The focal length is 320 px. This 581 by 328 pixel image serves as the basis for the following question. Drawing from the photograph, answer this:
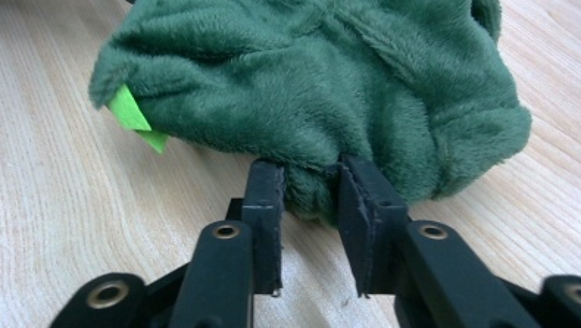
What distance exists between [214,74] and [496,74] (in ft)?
0.298

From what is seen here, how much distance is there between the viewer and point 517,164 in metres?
0.159

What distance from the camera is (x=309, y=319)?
0.112m

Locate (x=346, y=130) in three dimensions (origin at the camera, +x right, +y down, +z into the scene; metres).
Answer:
(0.017, -0.010, 0.098)

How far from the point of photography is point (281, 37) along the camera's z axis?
100mm

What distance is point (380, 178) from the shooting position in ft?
0.281

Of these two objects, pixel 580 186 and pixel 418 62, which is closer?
pixel 418 62

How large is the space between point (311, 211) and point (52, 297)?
9.2cm

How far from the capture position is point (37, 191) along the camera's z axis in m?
0.124

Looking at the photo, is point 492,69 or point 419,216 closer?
point 492,69

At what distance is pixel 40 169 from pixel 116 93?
68 mm

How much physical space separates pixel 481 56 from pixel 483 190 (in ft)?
0.228

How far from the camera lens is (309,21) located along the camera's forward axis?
0.350ft

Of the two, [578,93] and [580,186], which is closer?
[580,186]

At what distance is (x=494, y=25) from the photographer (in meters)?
0.132

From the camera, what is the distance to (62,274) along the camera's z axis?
11.0cm

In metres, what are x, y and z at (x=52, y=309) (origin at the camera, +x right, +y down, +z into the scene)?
(-0.079, 0.049, 0.104)

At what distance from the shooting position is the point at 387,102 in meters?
0.121

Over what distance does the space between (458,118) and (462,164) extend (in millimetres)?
20

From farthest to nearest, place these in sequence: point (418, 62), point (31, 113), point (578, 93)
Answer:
1. point (578, 93)
2. point (31, 113)
3. point (418, 62)

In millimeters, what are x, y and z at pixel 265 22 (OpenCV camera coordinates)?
(-8, -47, 105)

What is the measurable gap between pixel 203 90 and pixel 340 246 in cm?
7.8

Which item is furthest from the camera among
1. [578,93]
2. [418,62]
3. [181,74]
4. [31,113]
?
[578,93]
